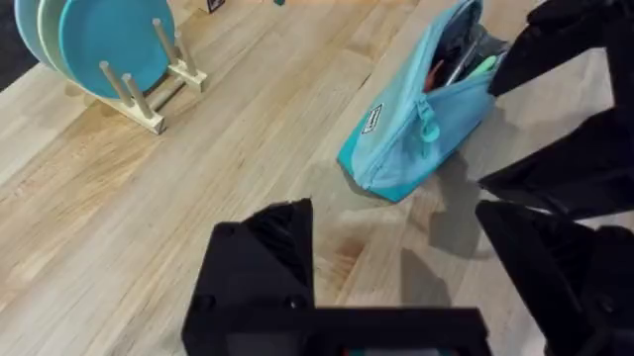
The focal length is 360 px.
- the surface at (341, 180) camera range: 0.363 metres.
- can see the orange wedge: No.
- the bag z distance from camera: 0.302 metres.
- range to the surface at (476, 245): 0.344 metres.
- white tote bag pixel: Not found.
